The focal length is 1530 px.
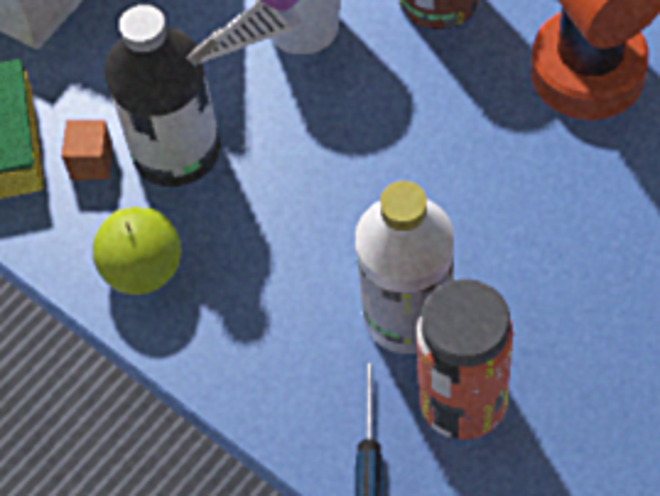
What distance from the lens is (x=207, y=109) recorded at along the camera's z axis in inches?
44.18

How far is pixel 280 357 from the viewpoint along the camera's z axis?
3.585ft

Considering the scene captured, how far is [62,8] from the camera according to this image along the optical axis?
124.3 cm

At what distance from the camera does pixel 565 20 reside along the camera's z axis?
111.7cm

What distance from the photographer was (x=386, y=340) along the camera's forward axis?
1.08m

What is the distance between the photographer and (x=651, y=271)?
110.7cm
